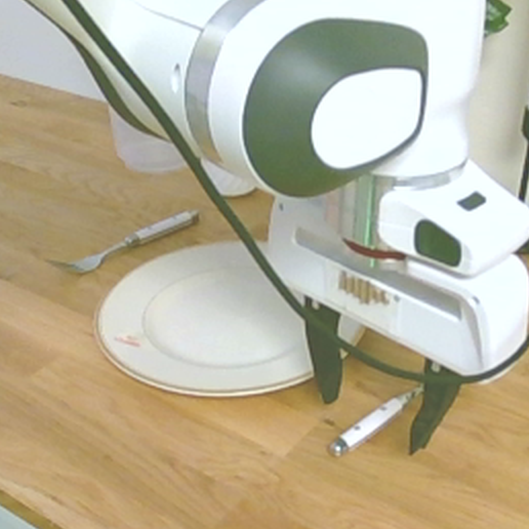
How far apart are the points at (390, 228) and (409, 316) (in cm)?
7.2
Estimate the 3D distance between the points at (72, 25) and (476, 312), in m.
0.27
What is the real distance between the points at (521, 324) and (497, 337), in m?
0.03
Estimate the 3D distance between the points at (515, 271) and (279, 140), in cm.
17.8
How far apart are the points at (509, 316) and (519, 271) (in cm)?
2.7
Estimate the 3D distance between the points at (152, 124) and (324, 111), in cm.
12.1
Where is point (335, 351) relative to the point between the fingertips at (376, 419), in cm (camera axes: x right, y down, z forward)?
-3.2, -5.2, -0.9
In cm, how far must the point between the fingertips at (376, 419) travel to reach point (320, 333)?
8.0
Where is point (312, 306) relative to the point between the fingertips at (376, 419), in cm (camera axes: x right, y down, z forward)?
-4.9, -8.4, -2.6
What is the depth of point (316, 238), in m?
0.55
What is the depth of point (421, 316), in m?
0.51
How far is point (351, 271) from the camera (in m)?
0.54
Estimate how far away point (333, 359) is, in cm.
61.6
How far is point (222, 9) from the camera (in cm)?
37.8
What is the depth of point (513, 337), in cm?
49.0
